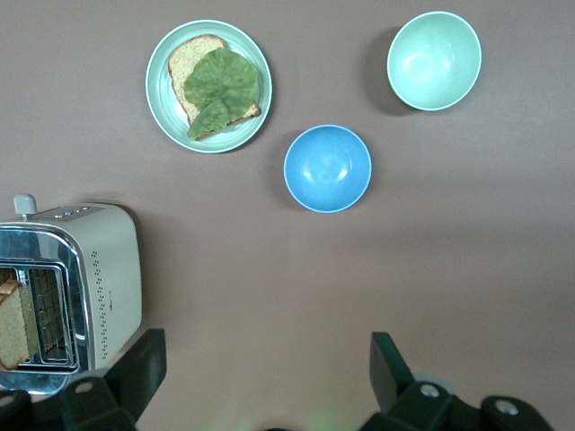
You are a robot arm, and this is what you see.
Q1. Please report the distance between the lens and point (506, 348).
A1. Maybe 65.4 cm.

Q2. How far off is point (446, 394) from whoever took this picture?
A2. That's 10.3 cm.

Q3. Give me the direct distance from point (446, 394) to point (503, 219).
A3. Around 59.8 cm.

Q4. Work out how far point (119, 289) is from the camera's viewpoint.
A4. Its depth is about 54.5 cm.

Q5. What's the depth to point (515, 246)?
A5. Point (515, 246) sits about 61.2 cm away.

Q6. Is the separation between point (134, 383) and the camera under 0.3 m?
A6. Yes.

